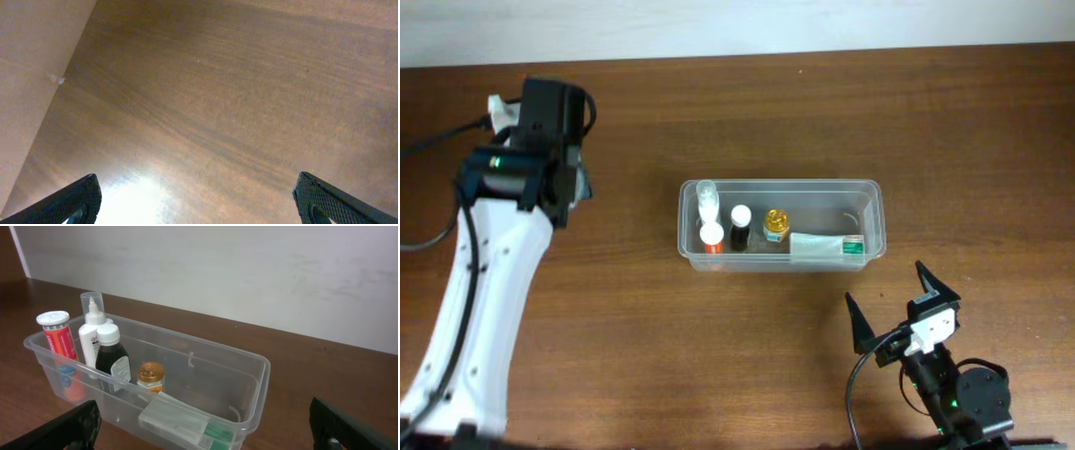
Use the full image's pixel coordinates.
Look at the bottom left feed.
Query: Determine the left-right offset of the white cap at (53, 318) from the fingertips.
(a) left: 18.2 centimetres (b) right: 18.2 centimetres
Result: a
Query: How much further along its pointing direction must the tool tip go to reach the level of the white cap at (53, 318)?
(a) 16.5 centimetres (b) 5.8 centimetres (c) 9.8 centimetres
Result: a
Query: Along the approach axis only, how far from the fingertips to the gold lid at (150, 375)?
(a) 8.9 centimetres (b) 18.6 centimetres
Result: b
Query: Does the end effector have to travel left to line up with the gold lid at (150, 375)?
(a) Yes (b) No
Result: a
